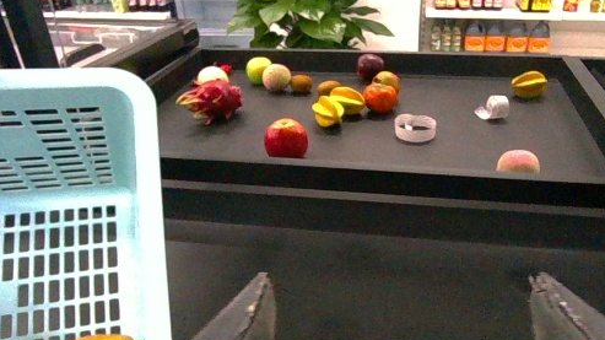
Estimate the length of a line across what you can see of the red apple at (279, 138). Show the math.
True span ≈ 9.5 cm
Opposite edges: (264, 138), (308, 138)
Span in pixels = 308 - 264 = 44 px
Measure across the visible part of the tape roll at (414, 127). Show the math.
True span ≈ 9.8 cm
Opposite edges: (394, 128), (436, 128)
Span in pixels = 436 - 394 = 42 px
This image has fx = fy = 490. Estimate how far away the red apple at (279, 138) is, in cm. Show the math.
Distance from the camera = focal length × true span / span in pixels = 490 × 9.5 / 44 = 105.8 cm
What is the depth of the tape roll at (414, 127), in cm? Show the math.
Distance from the camera = focal length × true span / span in pixels = 490 × 9.8 / 42 = 114.3 cm
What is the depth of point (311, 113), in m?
1.28
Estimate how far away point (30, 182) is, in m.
0.47
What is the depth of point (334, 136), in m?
1.16
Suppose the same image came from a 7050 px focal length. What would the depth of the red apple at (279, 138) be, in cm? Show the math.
Distance from the camera = focal length × true span / span in pixels = 7050 × 9.5 / 44 = 1522.2 cm
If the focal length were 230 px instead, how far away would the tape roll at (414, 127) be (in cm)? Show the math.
Distance from the camera = focal length × true span / span in pixels = 230 × 9.8 / 42 = 53.7 cm
